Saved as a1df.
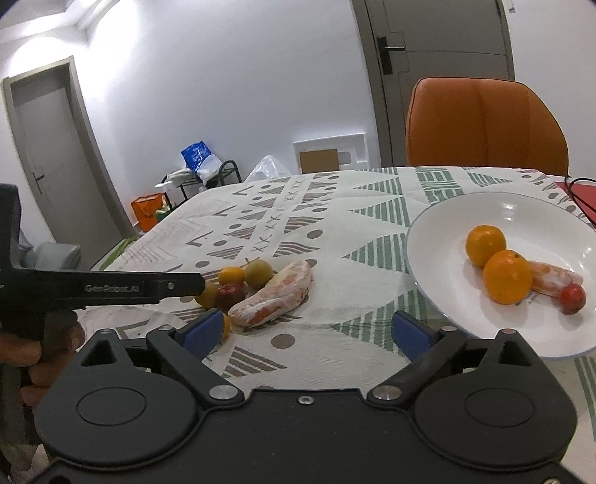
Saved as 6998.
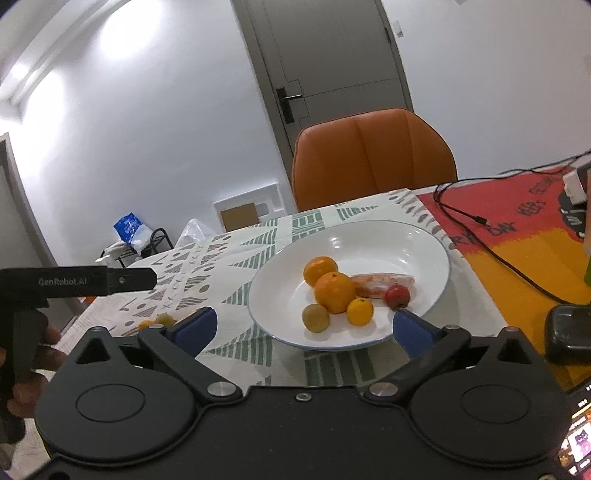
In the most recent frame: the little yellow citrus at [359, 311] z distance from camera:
0.23 m
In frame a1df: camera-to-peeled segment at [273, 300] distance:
0.22 m
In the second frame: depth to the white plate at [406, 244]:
0.30 m
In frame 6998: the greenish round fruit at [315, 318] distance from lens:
0.24 m
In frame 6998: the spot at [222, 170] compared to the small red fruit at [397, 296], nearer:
the small red fruit at [397, 296]
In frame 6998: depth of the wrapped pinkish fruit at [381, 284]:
0.26 m
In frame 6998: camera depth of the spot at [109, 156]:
1.63 m
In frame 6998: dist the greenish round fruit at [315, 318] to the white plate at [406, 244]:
0.14 m
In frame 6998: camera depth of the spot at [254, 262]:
0.41 m
